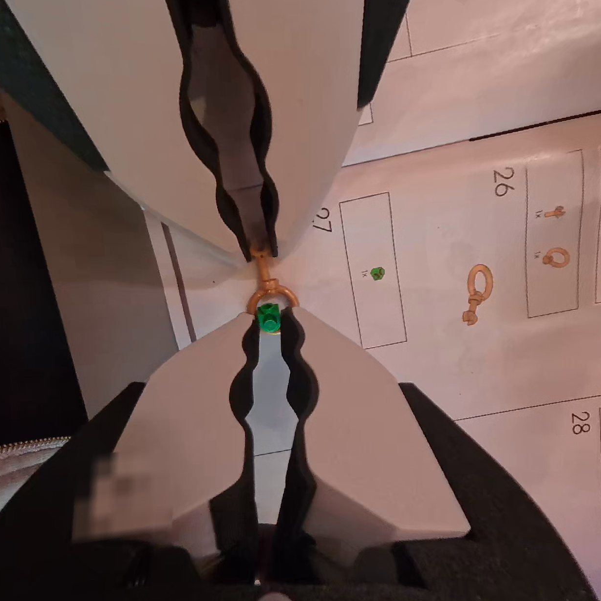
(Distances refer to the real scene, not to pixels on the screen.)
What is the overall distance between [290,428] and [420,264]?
0.08 m

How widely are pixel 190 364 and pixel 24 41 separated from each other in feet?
0.23

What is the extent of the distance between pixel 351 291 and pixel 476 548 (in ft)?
0.33

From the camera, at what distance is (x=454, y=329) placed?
15.1 centimetres

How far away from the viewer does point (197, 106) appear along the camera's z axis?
0.14 meters

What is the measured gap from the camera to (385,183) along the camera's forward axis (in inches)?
5.73

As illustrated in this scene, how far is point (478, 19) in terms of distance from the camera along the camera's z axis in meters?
0.14

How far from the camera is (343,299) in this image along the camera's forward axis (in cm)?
14.9

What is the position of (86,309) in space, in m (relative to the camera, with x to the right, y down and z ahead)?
(-0.082, 0.004, 0.146)

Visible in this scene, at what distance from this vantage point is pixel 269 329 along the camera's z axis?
14.2 centimetres

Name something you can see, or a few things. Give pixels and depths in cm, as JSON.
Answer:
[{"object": "green brick", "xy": [269, 317], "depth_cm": 13.9}]

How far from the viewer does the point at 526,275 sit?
0.492 ft

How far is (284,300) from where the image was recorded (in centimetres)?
14.8

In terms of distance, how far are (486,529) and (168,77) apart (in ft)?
0.34

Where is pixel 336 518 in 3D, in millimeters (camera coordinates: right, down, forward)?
(6, 38, 64)
